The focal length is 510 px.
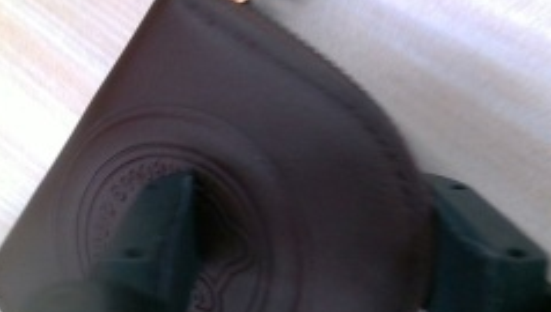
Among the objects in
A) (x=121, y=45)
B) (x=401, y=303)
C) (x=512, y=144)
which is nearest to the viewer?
(x=401, y=303)

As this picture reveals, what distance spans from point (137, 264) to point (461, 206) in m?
0.052

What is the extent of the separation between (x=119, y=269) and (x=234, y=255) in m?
0.026

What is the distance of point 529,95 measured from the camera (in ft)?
0.352

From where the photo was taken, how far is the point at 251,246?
10.2cm

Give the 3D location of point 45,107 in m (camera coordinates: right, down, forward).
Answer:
(-0.067, -0.014, 0.145)

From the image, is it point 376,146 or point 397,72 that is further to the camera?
point 397,72

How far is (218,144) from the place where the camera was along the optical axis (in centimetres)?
10.2

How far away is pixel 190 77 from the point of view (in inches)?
4.05

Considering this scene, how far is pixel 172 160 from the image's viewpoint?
0.307ft

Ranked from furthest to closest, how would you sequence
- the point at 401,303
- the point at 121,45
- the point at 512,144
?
the point at 121,45 → the point at 512,144 → the point at 401,303

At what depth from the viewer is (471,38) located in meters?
0.109

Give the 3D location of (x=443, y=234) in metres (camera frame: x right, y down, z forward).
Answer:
(0.027, 0.013, 0.080)

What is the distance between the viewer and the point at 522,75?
0.107 metres

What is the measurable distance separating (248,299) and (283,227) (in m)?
0.018

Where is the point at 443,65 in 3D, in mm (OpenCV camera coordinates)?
(36, -19, 111)

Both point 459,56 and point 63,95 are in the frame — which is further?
point 63,95

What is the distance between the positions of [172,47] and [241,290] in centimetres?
5.3

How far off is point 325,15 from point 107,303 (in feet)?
0.264

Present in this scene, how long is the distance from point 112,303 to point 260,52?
0.177 ft

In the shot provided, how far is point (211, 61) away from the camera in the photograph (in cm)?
10.1

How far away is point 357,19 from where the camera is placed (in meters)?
0.115
